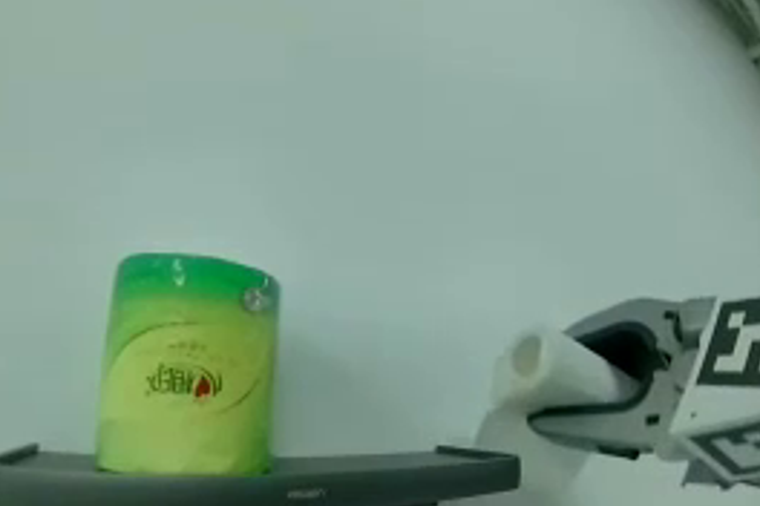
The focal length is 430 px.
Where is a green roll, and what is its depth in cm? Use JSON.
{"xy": [188, 357], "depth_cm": 18.5}
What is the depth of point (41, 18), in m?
0.25
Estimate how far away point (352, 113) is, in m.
0.36
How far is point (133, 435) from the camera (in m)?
0.17
